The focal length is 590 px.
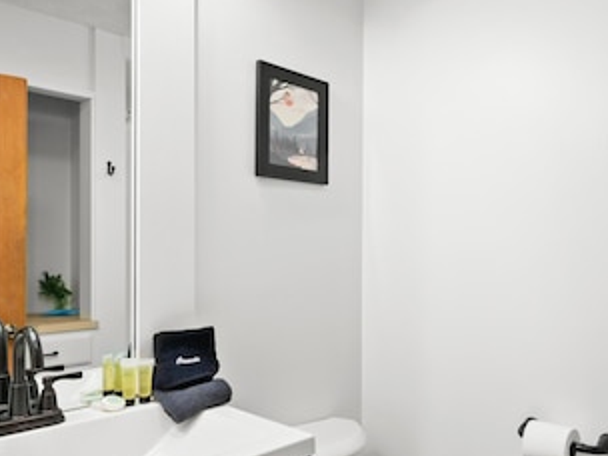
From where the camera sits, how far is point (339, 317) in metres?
2.00

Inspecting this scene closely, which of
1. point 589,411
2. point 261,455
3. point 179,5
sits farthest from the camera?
point 179,5

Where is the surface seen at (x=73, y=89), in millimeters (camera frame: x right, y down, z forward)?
(-537, -318, 1518)

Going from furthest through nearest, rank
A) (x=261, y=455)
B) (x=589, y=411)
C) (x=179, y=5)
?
1. (x=179, y=5)
2. (x=589, y=411)
3. (x=261, y=455)

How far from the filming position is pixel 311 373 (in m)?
1.90

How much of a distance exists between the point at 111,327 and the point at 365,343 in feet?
2.96

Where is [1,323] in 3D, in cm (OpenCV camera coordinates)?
(-63, 21, 130)

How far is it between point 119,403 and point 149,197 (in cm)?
52

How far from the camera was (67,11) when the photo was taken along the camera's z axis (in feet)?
5.00

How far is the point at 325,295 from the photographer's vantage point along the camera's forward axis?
1959 millimetres

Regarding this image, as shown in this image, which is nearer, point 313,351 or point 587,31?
point 587,31

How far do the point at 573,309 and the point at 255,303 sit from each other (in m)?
0.91

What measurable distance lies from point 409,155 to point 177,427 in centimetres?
111

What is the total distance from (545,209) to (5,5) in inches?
54.1

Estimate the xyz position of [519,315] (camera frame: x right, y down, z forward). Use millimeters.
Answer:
(610, 246, 1584)

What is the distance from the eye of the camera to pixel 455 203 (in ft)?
5.86

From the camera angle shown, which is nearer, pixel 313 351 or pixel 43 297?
pixel 43 297

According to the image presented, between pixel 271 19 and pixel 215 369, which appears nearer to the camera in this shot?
pixel 215 369

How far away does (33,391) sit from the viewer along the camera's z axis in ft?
4.23

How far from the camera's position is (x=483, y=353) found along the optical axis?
1674 millimetres

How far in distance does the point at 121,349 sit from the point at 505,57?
131 cm

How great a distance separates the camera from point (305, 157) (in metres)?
1.91

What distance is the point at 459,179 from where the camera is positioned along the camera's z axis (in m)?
1.78
